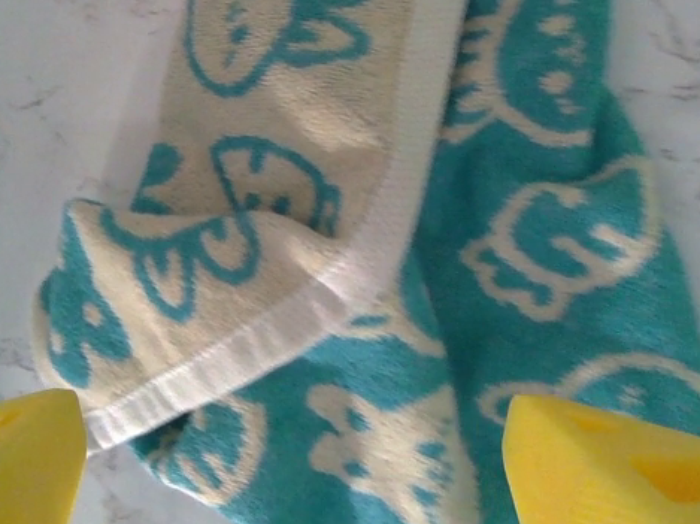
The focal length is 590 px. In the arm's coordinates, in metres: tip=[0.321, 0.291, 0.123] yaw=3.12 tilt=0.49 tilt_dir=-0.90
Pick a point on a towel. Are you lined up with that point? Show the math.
Towel: pixel (411, 206)
Spot straight below the gripper: (372, 323)
Error right in the image ≈ 0.009 m
Error up in the image ≈ 0.030 m
Image right, in the arm's axes = (cos(yaw), sin(yaw)) = (cos(3.12), sin(3.12)) = (-1.000, 0.022)
Image up, in the arm's axes = (-sin(yaw), cos(yaw)) = (-0.022, -1.000)
Move = error right × image right + error up × image up = 0.009 × (-1.000, 0.022) + 0.030 × (-0.022, -1.000) = (-0.010, -0.030) m
Target = tip + move = (0.321, 0.291) + (-0.010, -0.030) = (0.311, 0.261) m
Distance to move = √((-0.010)² + (-0.030)²) = 0.032 m
Lined up (within 0.02 m)? 0.032 ≥ 0.02, so no
